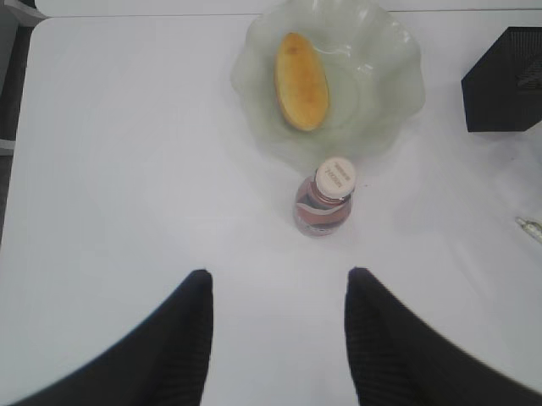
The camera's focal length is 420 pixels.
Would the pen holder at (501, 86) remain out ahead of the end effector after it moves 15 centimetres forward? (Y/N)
Y
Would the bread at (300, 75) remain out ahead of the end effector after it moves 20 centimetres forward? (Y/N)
Y
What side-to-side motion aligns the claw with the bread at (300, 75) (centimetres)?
Taken left-right from the claw, the bread at (300, 75) is located 2.7 centimetres right.
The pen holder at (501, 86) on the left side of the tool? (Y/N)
N
